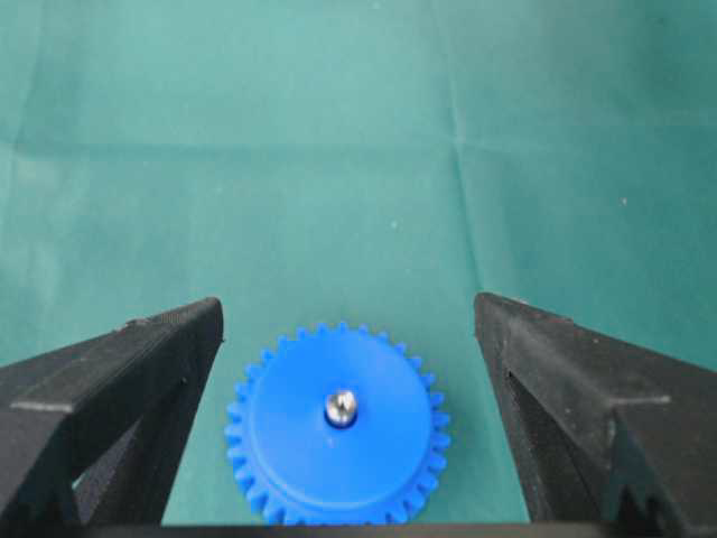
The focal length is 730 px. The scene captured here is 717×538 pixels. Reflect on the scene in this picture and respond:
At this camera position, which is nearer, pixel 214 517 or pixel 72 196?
pixel 214 517

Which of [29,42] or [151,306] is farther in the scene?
[29,42]

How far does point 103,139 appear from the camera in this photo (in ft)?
1.272

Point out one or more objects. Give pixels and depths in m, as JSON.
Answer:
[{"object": "shaft", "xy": [342, 407], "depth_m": 0.280}]

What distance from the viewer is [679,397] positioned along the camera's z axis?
8.9 centimetres

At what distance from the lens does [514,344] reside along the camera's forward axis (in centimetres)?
12.5

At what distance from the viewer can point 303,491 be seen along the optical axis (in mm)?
270

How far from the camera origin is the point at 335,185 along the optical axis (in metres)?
0.384

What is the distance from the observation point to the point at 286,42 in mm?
430

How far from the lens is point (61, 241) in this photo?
0.358 metres

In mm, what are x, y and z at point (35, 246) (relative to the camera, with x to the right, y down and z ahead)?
(-156, -17, 356)

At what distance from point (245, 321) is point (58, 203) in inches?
4.58

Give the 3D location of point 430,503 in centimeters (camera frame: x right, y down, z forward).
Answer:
(3.3, 9.7, 31.4)

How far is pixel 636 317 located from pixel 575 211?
2.58 inches

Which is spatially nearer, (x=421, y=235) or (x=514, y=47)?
(x=421, y=235)

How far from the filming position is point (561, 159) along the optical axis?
1.324 feet

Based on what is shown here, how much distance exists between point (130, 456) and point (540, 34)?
0.407 metres

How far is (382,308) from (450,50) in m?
0.179
